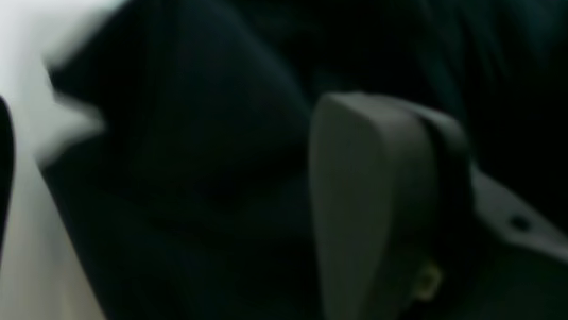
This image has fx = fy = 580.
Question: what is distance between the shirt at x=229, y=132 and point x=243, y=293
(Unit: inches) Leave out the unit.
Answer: 2.4

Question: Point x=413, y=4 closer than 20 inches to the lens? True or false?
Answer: True.

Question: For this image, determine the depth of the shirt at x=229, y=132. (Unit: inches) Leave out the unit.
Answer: 8.5

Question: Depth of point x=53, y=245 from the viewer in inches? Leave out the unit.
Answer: 9.0

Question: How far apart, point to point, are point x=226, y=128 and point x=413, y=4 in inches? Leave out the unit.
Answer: 4.0

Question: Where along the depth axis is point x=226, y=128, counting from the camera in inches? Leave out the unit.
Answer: 8.5

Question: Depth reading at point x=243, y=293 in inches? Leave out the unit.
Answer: 8.3

